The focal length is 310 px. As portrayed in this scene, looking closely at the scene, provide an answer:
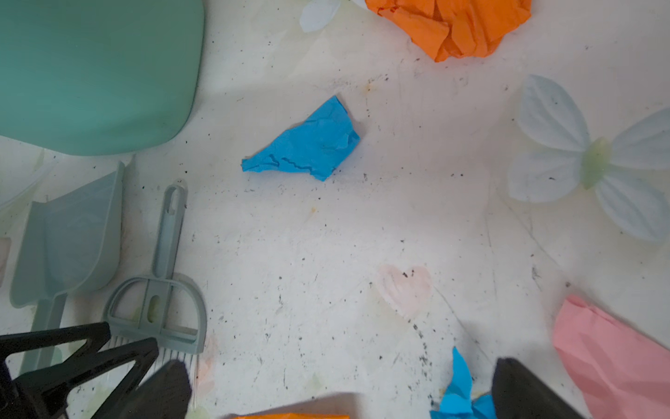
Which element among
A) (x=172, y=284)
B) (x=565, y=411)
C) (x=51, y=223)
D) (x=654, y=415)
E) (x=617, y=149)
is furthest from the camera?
(x=51, y=223)

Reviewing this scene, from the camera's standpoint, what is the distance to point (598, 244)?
18.1 centimetres

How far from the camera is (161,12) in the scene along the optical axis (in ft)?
0.863

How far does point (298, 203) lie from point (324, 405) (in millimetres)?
133

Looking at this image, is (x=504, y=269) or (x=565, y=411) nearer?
(x=565, y=411)

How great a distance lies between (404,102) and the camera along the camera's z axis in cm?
23.7

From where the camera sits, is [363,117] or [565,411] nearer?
[565,411]

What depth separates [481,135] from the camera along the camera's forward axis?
0.214m

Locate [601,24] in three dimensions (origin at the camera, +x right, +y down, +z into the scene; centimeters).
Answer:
(17.8, -11.6, 20.1)

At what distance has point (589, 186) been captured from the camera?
187 millimetres

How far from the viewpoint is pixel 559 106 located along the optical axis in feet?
0.658

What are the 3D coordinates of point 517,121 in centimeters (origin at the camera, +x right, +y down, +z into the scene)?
(12.4, -5.5, 20.8)

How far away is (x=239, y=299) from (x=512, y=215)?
20.6 centimetres

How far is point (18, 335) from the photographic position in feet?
0.693

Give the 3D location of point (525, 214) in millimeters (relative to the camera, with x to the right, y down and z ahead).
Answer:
(121, 3, 196)

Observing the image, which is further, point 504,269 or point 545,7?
point 545,7

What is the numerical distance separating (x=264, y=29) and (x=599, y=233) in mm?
308

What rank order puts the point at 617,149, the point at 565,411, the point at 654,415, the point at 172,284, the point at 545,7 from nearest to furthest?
1. the point at 565,411
2. the point at 654,415
3. the point at 617,149
4. the point at 545,7
5. the point at 172,284

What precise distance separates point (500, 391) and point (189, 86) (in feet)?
1.052

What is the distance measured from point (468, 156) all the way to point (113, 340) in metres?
0.329

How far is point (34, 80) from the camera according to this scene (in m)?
0.203

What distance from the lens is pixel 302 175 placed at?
10.01 inches

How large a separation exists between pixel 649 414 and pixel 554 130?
0.152m
